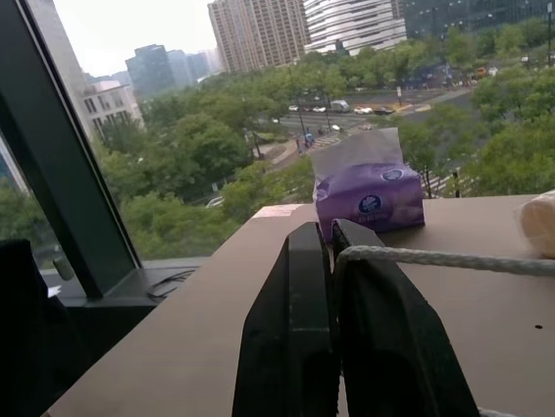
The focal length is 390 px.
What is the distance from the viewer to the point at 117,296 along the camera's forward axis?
1.069m

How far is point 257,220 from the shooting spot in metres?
0.702

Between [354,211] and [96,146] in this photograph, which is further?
[96,146]

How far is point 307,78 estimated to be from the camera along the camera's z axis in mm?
891

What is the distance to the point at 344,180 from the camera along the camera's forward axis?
484 mm

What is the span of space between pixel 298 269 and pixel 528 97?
0.850 metres

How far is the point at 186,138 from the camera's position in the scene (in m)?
1.053

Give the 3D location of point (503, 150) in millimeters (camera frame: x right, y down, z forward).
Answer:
(466, -119, 778)

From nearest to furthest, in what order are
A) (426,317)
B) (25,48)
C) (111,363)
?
(426,317) < (111,363) < (25,48)

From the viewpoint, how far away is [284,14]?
0.859 meters

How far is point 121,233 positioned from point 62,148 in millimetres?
301

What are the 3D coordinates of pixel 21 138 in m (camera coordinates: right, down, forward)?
(-0.632, -0.172, 0.968)

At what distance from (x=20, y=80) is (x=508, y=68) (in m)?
1.102

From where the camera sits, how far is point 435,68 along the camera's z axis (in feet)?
2.568

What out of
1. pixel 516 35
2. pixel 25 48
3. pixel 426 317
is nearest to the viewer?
pixel 426 317

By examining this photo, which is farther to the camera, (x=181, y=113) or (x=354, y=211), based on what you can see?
(x=181, y=113)

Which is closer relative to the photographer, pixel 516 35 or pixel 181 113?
pixel 516 35

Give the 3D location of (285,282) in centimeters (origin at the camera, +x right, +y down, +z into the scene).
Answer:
(0.2, 1.3, 7.1)

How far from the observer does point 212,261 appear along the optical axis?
0.583 metres

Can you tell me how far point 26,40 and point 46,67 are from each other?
0.071 m

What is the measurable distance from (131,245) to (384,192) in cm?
98.7

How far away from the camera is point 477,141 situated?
2.615 feet

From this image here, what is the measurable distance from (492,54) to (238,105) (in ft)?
1.865
